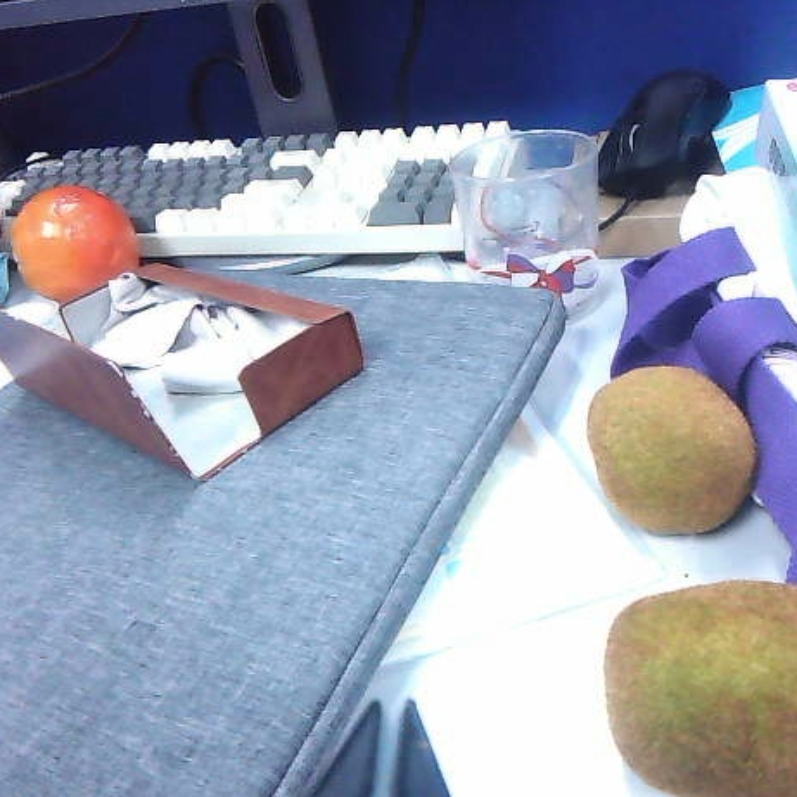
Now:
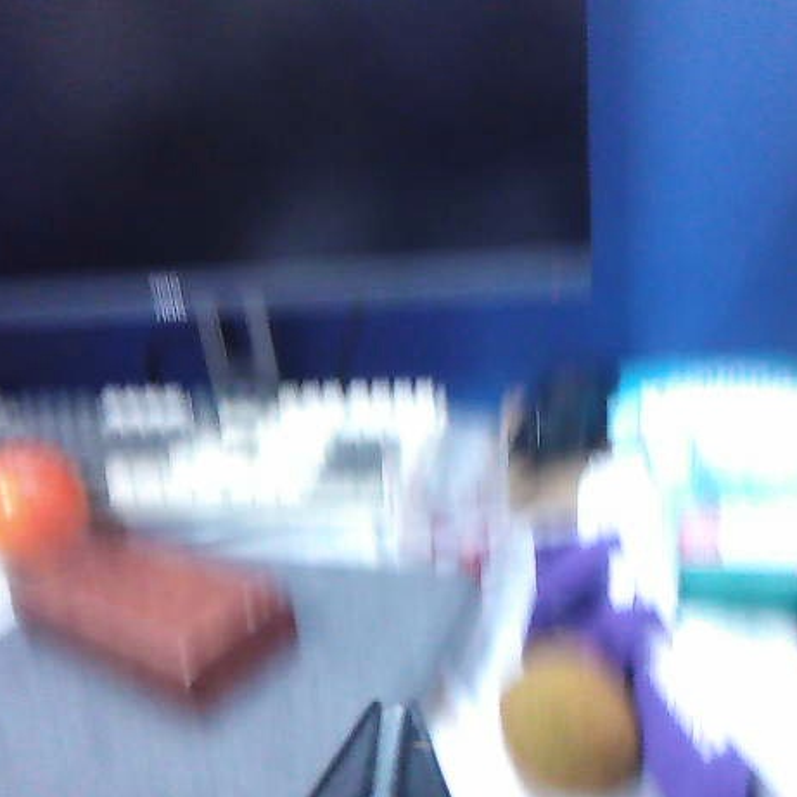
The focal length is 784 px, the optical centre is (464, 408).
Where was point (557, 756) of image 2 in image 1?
[660, 462]
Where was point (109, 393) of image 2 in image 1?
[154, 141]
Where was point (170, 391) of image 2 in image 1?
[218, 143]
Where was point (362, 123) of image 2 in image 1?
out of view
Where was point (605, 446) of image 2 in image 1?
[715, 168]
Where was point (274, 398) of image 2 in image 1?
[328, 135]
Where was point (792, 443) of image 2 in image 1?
out of view
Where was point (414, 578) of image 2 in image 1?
[489, 300]
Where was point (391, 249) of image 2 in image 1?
out of view
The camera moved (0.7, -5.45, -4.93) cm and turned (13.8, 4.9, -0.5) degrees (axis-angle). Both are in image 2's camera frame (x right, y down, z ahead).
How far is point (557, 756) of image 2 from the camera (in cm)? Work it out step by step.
Same point in image 1: (660, 462)
Lens distortion: small
Corrected for the turn = (660, 462) rotated by (-13.8, -4.9, 0.5) degrees = (596, 658)
Disparity in y = 658 - 756 = -98 px
Pixels from centre = 658 - 408 = 250 px
Depth = (focal length × move down - pixels from centre × move ahead) / disparity = (784 × (-5.45) - 250 × (-4.93)) / (-98) = (-4272.8 - (-1232.5)) / (-98) = -3040.3 / (-98) = 31.0 cm
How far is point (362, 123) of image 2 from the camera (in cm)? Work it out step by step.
Same point in image 1: out of view, so can't triangulate
Depth by eye ≈ 51.4 cm
